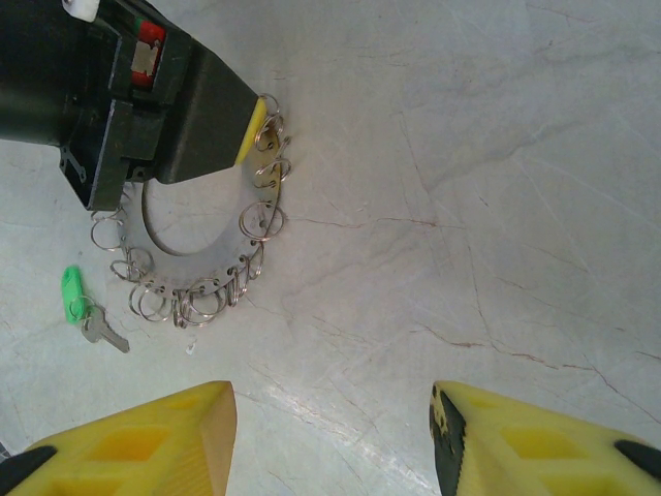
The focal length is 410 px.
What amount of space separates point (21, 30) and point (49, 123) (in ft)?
0.09

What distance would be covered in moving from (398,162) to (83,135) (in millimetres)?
131

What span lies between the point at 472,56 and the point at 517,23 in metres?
0.02

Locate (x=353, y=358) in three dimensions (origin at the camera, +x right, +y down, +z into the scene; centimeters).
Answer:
(1.3, 5.2, 19.4)

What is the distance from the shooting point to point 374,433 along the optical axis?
0.607ft

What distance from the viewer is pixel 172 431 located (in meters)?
0.07

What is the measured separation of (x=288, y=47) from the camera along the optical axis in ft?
0.77

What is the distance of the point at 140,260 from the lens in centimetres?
27.3

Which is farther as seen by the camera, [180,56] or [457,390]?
[180,56]

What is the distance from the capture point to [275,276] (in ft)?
0.72

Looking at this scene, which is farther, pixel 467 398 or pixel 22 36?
pixel 22 36

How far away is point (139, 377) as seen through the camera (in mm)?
262

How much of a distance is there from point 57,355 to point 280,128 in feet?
0.81

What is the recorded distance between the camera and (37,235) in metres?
0.34

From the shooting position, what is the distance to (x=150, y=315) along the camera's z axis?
10.40 inches

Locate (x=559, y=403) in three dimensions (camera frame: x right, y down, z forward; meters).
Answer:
(0.089, 0.058, 0.153)
